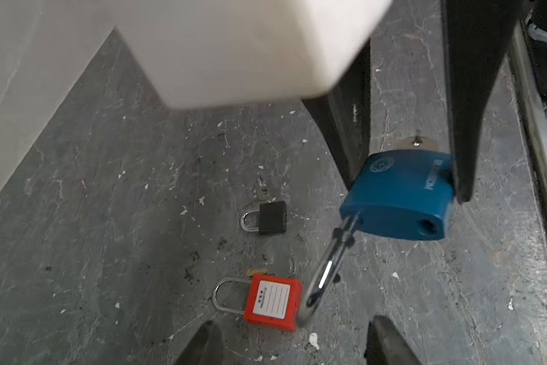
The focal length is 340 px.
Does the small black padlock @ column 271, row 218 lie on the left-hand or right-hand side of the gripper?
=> left
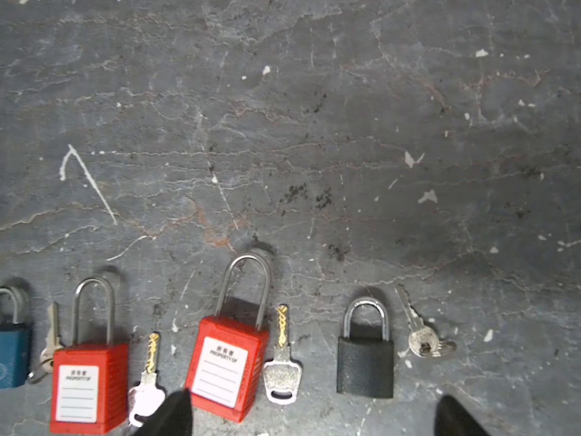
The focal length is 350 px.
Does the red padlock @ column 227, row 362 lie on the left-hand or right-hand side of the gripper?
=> left
